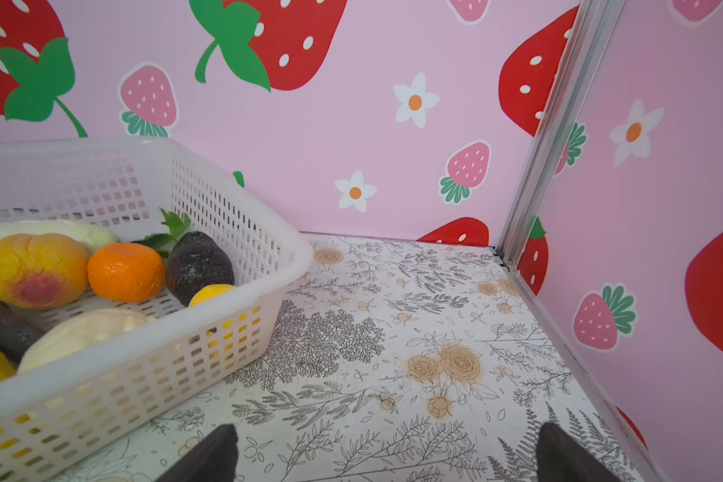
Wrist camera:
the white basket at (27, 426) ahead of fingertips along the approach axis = 4 cm
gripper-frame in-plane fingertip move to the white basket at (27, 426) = left 17 cm / down 5 cm
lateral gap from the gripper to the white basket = left 17 cm
